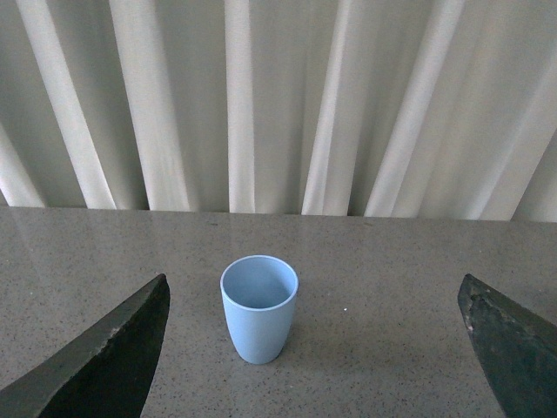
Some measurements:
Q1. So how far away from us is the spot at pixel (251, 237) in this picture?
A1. 589 millimetres

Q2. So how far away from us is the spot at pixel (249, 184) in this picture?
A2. 609 millimetres

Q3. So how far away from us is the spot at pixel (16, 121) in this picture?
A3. 579 millimetres

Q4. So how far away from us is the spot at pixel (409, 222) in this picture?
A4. 636 millimetres

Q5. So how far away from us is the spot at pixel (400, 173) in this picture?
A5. 592 millimetres

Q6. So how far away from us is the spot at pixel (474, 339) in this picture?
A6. 91 millimetres

